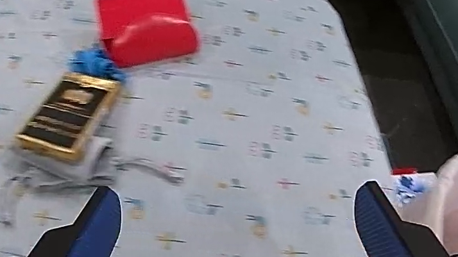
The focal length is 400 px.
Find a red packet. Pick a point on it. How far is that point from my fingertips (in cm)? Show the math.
Where the fingertips would meet: at (234, 185), depth ≈ 13.1 cm
Red packet: at (145, 25), depth ≈ 36.3 cm
Ahead = object depth − fingertip depth = 36.3 − 13.1 = 23.2 cm
Right of the fingertips ≈ -8.3 cm
Down from the fingertips ≈ -8.8 cm
Straight-line distance = √(ahead² + right² + down²) = √(23.2² + (-8.3)² + (-8.8)²) = 26.2 cm
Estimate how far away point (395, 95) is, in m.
1.065
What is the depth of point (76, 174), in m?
0.274
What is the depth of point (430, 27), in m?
0.853
